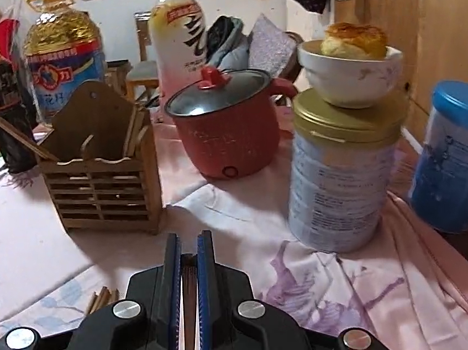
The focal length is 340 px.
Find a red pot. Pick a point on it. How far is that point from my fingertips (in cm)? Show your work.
Where the fingertips would meet: at (193, 251), depth ≈ 12.9 cm
Red pot: at (227, 130), depth ≈ 47.2 cm
Forward = object depth - fingertip depth = 47.2 - 12.9 = 34.3 cm
Right of the fingertips ≈ 5.0 cm
Down from the fingertips ≈ -7.4 cm
Distance = sqrt(forward^2 + right^2 + down^2) = sqrt(34.3^2 + 5.0^2 + (-7.4)^2) = 35.4 cm
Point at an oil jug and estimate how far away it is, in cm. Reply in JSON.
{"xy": [63, 63], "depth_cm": 60.1}
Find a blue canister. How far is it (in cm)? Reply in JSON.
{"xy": [461, 156], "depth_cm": 31.1}
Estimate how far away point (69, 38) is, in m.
0.593
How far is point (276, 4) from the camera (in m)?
2.312
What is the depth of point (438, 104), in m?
0.334
